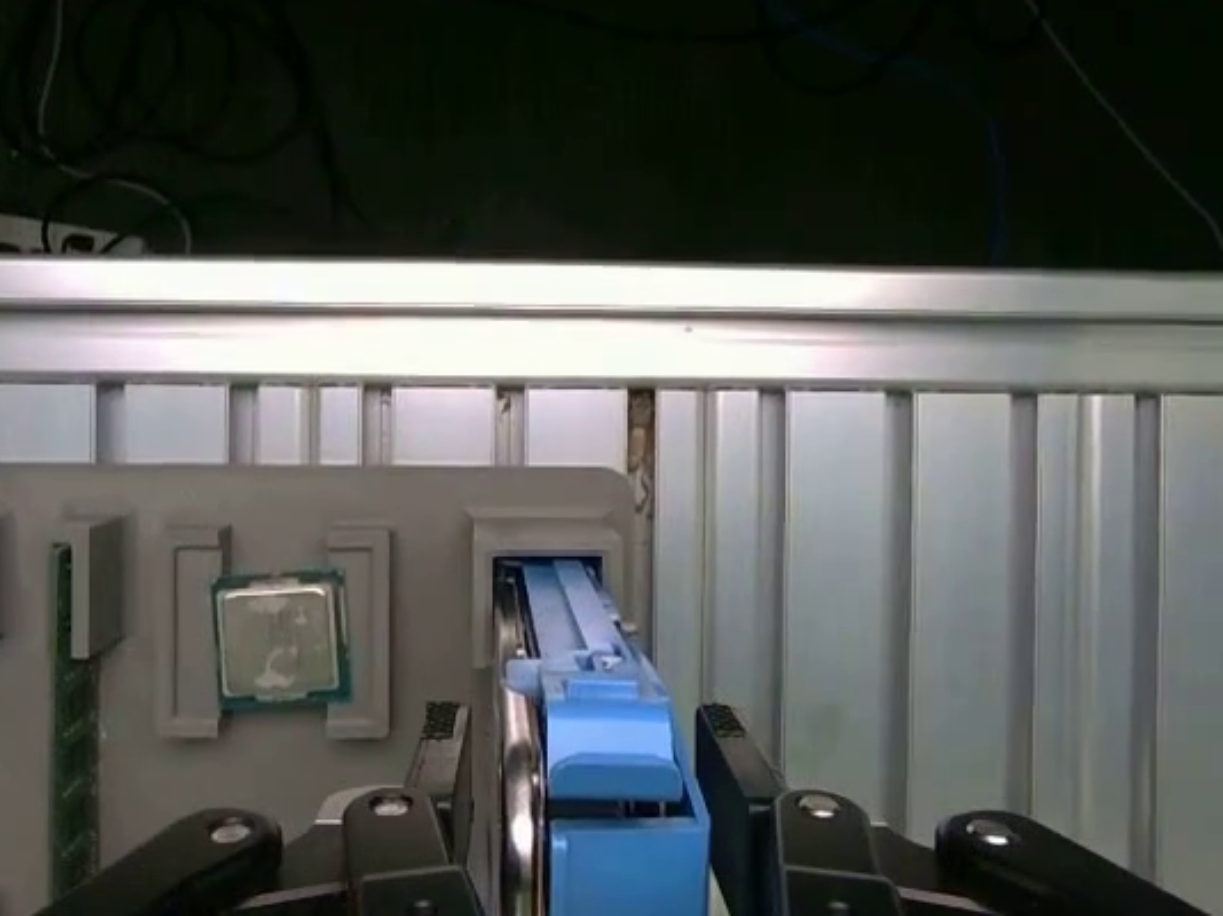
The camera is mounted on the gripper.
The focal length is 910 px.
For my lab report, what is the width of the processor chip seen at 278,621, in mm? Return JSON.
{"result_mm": 35}
